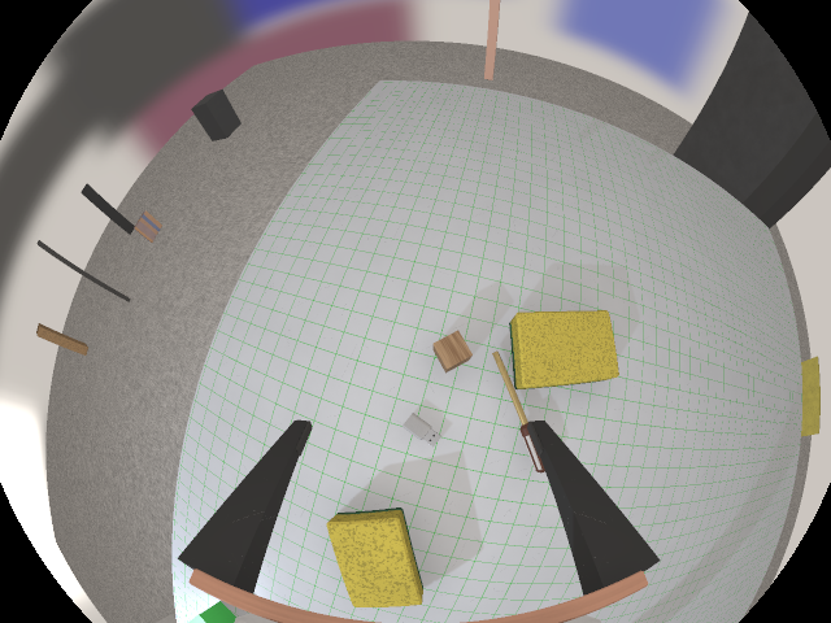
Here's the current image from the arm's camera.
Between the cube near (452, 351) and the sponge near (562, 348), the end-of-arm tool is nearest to the cube.
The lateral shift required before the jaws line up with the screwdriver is 9 centimeters to the right.
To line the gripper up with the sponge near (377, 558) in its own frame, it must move 16 centimeters down.
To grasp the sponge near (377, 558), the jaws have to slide left.
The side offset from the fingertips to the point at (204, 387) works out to 25 centimeters to the left.
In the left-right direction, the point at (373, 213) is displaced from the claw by 6 centimeters to the left.
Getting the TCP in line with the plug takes 0 centimeters to the right and 9 centimeters down.
